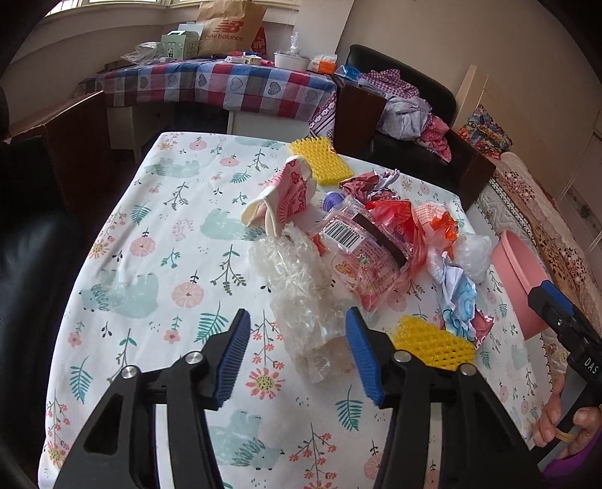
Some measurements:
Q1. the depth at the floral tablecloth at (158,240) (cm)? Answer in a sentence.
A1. That's 16.9cm.

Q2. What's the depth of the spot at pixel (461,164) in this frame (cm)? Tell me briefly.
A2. Estimated at 93.5cm.

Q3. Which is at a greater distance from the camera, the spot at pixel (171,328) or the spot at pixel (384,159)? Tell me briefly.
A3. The spot at pixel (384,159).

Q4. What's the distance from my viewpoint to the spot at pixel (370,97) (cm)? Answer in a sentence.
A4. It's 70.7cm away.

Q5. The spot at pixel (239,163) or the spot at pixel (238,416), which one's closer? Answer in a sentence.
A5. That would be the spot at pixel (238,416).

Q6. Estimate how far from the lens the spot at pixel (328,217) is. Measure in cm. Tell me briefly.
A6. Estimated at 18.4cm.

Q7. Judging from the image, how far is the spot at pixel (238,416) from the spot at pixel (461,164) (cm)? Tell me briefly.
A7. 134.6cm or so.

